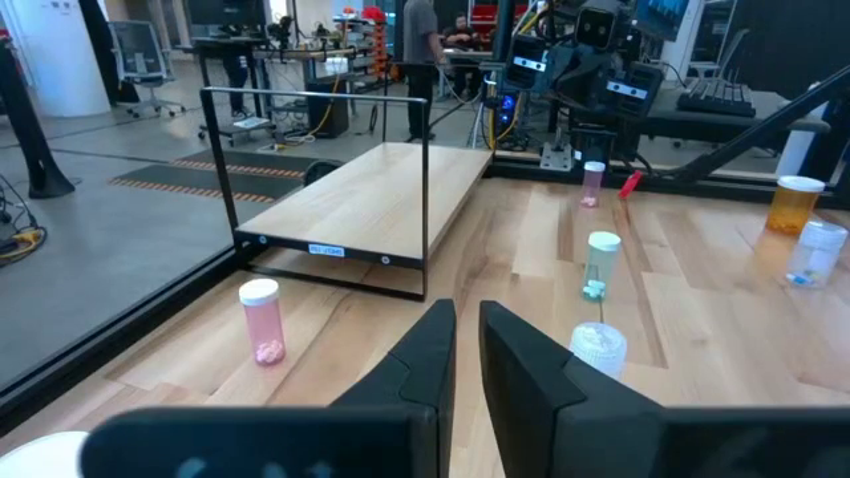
Is the small pink bottle @ (258,291) positioned to the left or right of the gripper in this frame?
a. right b. left
=> b.
